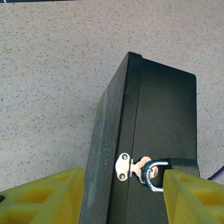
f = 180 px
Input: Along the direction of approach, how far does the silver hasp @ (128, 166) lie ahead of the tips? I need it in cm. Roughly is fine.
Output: 5 centimetres
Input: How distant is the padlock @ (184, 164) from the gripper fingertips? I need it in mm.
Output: 88 millimetres
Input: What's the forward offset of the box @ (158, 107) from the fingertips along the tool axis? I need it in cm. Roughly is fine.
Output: 10 centimetres
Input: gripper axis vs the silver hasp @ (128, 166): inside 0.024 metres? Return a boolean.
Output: false
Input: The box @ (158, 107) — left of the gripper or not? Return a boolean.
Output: false
